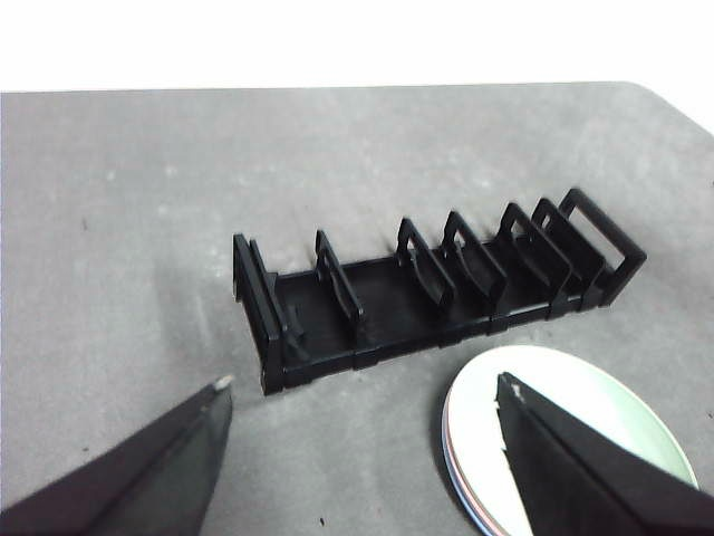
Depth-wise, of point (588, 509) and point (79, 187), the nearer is point (588, 509).
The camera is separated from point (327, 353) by 45.8 cm.
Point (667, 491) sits 7.3 cm from the camera.
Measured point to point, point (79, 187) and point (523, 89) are 75.8 cm apart.
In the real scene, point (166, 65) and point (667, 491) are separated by 77.9 cm, point to point.
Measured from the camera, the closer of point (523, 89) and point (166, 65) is point (166, 65).
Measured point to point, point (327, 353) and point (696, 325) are 43.0 cm apart.
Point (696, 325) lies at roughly 58.0 cm from the camera.
